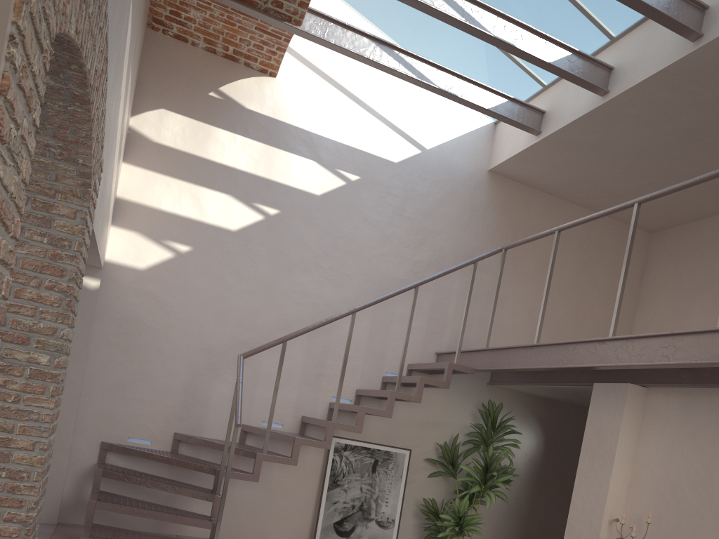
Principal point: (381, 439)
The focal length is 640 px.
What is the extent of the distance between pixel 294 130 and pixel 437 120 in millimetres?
1543

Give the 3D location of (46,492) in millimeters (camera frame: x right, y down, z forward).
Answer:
(-2859, 452, 5442)

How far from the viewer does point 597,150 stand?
19.5 feet

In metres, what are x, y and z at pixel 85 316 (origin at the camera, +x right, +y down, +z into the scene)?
(-2.53, -1.05, 5.44)

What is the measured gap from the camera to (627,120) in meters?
5.34

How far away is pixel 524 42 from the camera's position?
4.82m

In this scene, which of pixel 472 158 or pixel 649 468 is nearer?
pixel 649 468

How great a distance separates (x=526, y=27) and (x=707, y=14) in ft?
4.08

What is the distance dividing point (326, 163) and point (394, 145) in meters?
0.76

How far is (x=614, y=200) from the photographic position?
22.9 ft

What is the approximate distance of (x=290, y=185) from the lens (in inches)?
239

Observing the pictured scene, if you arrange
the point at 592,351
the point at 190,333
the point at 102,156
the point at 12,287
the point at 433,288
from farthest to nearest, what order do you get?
the point at 433,288 → the point at 190,333 → the point at 592,351 → the point at 102,156 → the point at 12,287

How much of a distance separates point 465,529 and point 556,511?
1797 mm

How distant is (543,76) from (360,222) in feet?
6.95

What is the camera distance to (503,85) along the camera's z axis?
6.21 meters

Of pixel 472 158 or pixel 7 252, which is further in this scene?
pixel 472 158

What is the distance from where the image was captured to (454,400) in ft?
22.7

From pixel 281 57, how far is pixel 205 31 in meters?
0.66

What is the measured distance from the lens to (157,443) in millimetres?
5827

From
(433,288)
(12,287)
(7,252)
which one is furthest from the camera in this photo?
(433,288)

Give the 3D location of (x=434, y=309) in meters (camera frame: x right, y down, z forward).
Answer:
(0.56, -1.38, 6.73)

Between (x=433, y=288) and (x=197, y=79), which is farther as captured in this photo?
(x=433, y=288)

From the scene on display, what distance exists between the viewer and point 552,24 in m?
5.27
